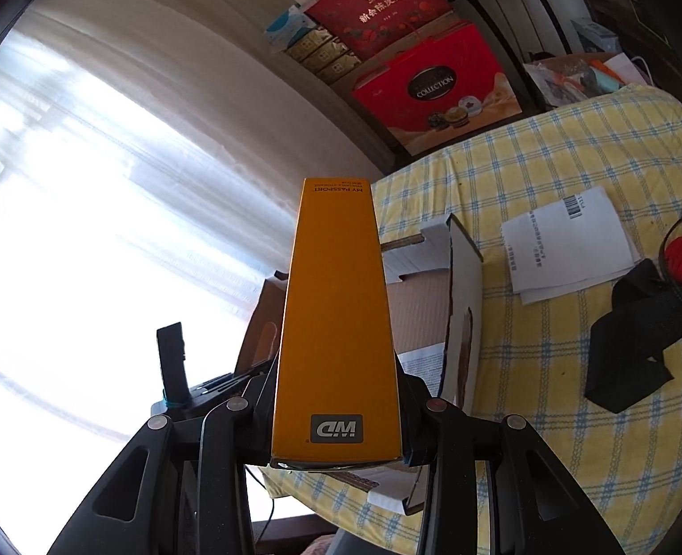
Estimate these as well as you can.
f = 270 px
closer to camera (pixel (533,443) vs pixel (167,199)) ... pixel (533,443)
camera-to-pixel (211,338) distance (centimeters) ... 52.5
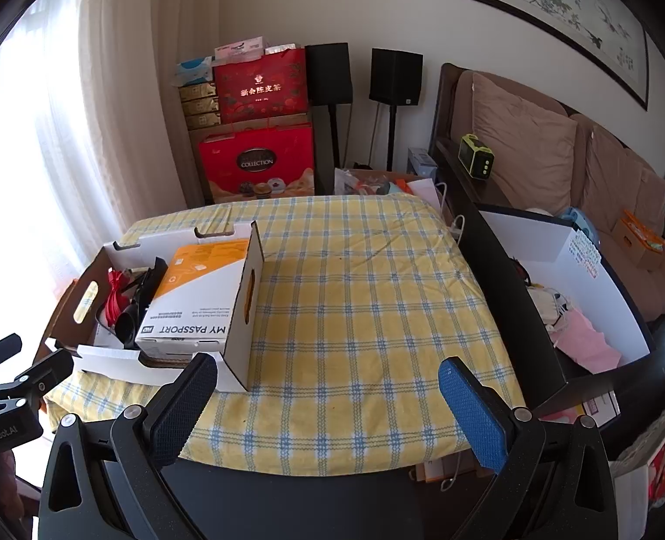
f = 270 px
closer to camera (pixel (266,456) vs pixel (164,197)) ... pixel (266,456)
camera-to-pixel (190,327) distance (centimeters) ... 20.6
